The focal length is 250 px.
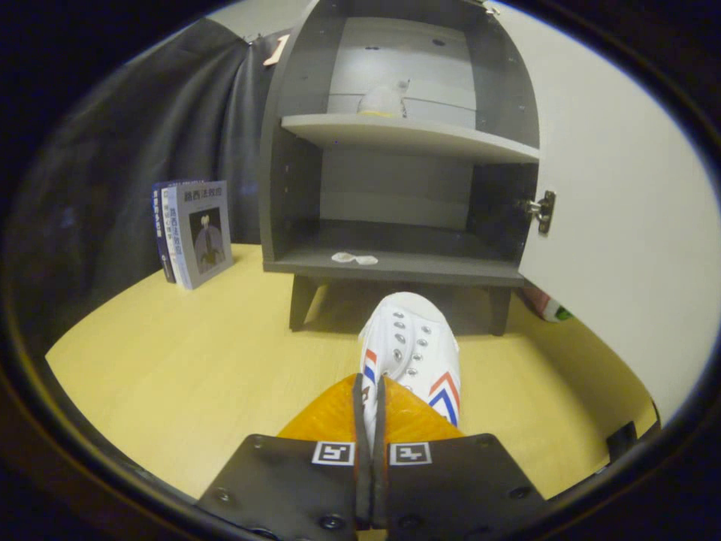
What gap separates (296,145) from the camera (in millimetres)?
296

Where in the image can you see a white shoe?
(413,345)

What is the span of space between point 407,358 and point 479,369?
0.616 feet

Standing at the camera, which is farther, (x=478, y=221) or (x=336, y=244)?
(x=478, y=221)

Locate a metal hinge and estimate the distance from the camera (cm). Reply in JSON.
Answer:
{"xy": [543, 210], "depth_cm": 23.0}

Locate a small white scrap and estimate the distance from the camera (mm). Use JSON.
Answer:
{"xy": [349, 258], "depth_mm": 300}

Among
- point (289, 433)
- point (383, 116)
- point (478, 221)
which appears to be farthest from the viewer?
point (478, 221)

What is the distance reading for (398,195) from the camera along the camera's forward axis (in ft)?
1.649

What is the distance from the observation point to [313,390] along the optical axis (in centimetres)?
24.6

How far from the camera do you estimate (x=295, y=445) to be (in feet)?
0.207

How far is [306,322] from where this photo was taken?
36.8 centimetres

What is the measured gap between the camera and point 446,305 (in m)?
0.419

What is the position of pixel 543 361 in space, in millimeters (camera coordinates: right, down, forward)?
(271, 153, 268)

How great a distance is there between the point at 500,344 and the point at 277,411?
0.322 metres

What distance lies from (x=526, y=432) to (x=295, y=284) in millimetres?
363

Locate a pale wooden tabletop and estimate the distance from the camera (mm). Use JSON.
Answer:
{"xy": [203, 368], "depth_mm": 256}

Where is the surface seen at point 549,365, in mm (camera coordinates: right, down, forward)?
(277, 158, 257)

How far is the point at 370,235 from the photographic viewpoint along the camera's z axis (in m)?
0.408

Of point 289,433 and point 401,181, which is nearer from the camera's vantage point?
point 289,433

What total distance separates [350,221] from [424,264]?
0.274 meters

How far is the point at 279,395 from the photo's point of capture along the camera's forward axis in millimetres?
235
